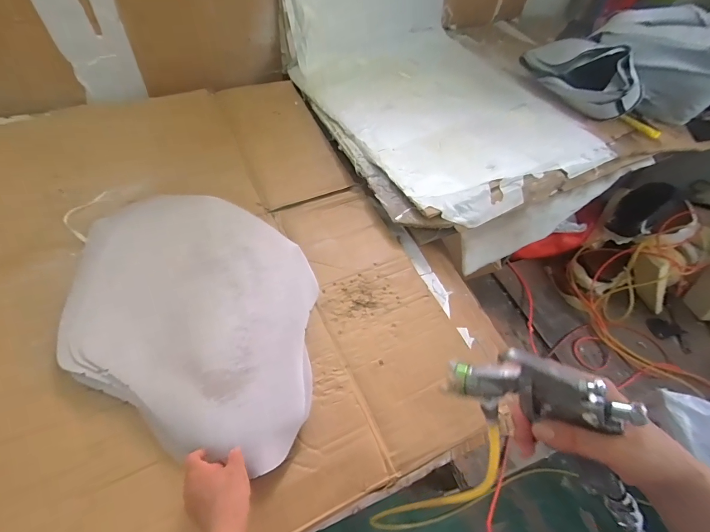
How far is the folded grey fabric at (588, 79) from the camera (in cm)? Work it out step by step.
Edges: (520, 61), (641, 85)
Physical size: about 34.0 cm
Apparent size = sqrt((641 - 520)^2 + (85 - 61)^2) = 123 px
Focal length: about 360 px
Distance = focal length * physical size / apparent size = 360 * 34.0 / 123 = 99.5 cm
